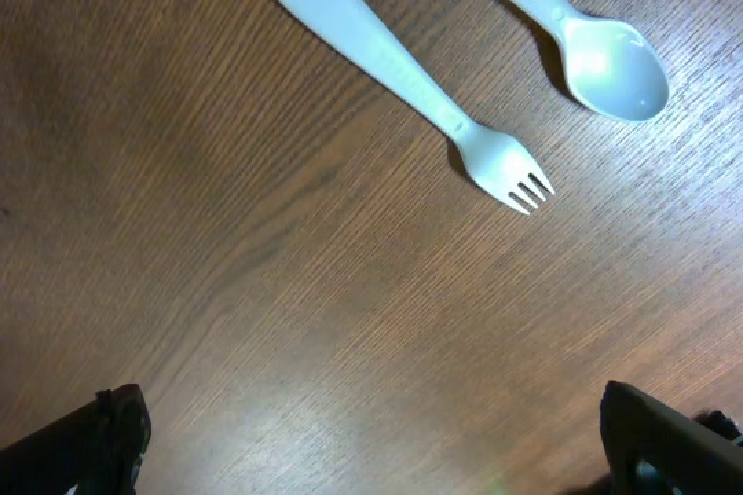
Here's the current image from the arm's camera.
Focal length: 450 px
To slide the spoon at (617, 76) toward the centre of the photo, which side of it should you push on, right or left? right
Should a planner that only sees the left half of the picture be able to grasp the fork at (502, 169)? no
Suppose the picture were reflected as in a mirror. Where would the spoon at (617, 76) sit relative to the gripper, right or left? left
